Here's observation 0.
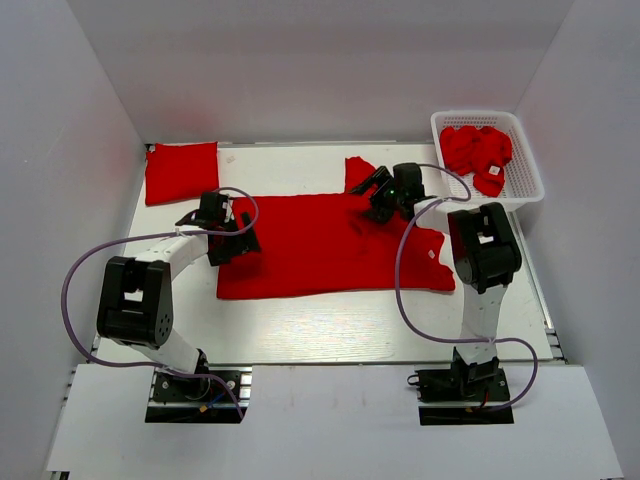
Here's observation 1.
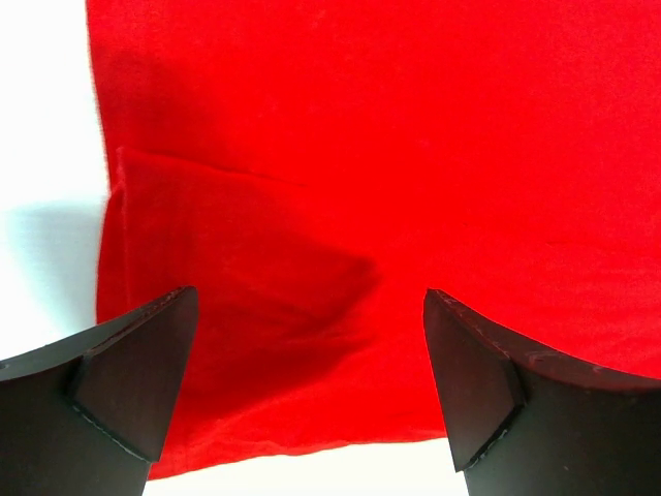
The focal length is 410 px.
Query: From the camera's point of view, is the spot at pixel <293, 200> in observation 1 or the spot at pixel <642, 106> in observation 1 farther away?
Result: the spot at pixel <642, 106> in observation 1
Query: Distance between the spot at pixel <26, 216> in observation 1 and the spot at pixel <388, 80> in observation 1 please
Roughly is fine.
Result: ~5 in
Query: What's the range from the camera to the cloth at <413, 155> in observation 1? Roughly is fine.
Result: ~6 in
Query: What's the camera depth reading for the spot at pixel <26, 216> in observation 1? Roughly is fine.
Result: ~5 in
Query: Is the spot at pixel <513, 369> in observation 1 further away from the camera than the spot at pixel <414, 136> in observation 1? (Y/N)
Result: N
